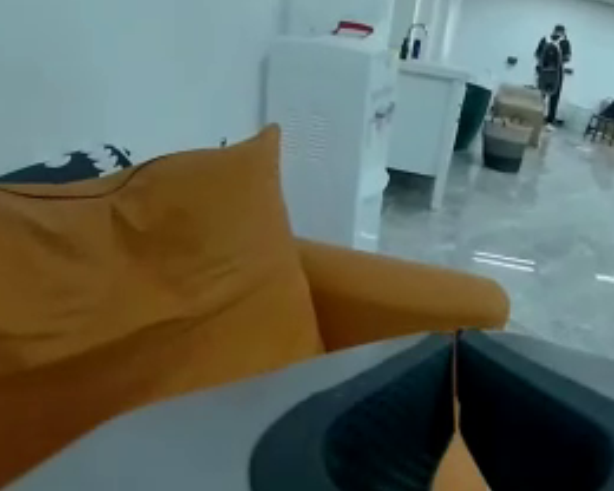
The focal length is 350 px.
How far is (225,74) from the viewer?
783 millimetres

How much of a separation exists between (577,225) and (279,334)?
1.993 metres

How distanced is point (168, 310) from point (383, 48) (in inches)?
30.09

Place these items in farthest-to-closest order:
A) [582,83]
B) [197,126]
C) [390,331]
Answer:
[582,83] → [197,126] → [390,331]

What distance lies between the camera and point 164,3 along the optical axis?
0.578 m

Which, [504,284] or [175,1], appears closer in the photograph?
[175,1]

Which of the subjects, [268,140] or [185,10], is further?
[185,10]

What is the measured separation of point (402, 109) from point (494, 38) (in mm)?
3218

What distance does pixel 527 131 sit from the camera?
2.250 m

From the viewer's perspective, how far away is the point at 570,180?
2292mm

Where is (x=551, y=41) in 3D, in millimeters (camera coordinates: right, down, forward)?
(2872, -2511, 3155)

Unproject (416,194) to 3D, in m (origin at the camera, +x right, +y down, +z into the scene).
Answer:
(0.637, -0.293, 2.044)

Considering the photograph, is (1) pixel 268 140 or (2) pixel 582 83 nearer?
(1) pixel 268 140

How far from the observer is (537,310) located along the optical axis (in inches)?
44.25

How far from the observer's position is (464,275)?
1.586ft

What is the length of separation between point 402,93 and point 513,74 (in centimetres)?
319.3

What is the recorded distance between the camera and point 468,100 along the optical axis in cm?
249.8

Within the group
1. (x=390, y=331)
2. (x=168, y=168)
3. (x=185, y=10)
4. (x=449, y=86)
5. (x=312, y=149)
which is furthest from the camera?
(x=449, y=86)

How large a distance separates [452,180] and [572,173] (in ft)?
4.334

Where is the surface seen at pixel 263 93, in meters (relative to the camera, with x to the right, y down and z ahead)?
(-0.132, -0.389, 0.921)

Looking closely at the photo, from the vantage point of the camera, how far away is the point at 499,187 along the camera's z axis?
7.106 ft

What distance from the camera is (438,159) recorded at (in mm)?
1735

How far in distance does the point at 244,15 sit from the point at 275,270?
647mm
